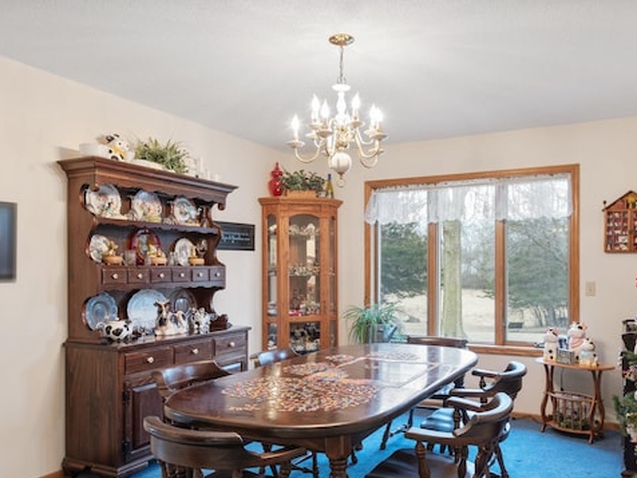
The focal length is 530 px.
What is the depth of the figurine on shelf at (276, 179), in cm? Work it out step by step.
Endpoints: (275, 162), (275, 196)
True span ≈ 34.1 cm
Span in the image = 196 - 162 = 34 px
Distance from the camera = focal length × true span / span in the image = 530 × 34.1 / 34 = 531.6 cm
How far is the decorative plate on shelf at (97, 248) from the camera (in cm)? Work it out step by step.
Endpoints: (101, 234), (95, 262)
True span ≈ 18.5 cm
Span in the image = √((101 - 95)² + (262 - 234)²) = 29 px
Distance from the camera = focal length × true span / span in the image = 530 × 18.5 / 29 = 338.1 cm
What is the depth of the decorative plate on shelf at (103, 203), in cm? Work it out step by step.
Endpoints: (84, 201), (121, 201)
True span ≈ 25.1 cm
Span in the image = 121 - 84 = 37 px
Distance from the camera = focal length × true span / span in the image = 530 × 25.1 / 37 = 359.5 cm
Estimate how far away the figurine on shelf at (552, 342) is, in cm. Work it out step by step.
Endpoints: (552, 327), (549, 361)
True span ≈ 28.3 cm
Span in the image = √((552 - 549)² + (361 - 327)²) = 34 px
Distance from the camera = focal length × true span / span in the image = 530 × 28.3 / 34 = 441.1 cm
